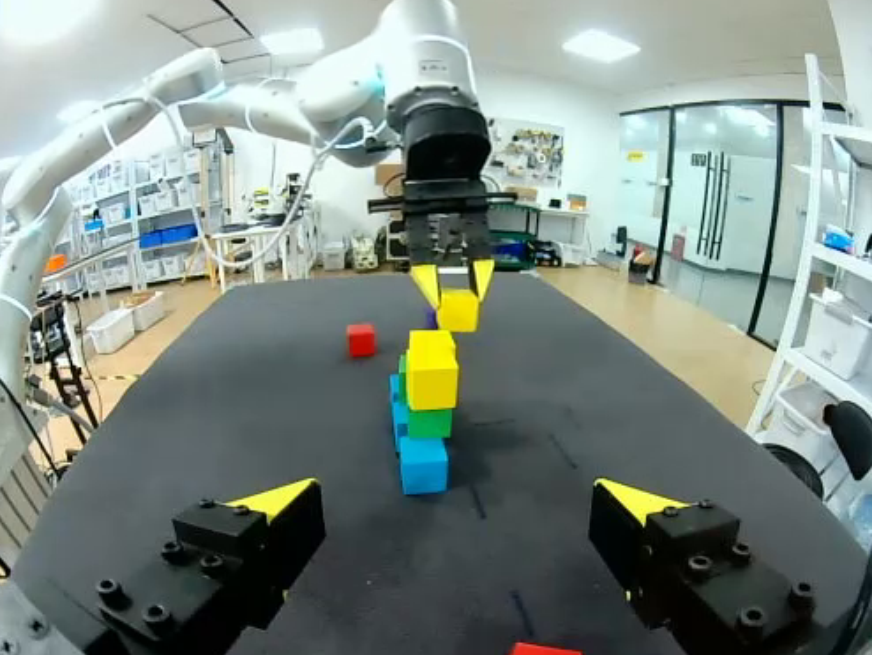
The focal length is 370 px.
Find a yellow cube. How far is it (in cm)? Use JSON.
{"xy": [433, 368], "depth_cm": 22.6}
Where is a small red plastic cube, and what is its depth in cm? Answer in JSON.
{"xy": [362, 336], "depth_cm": 42.1}
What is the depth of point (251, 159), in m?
3.381
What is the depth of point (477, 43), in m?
2.930
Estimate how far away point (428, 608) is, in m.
0.165
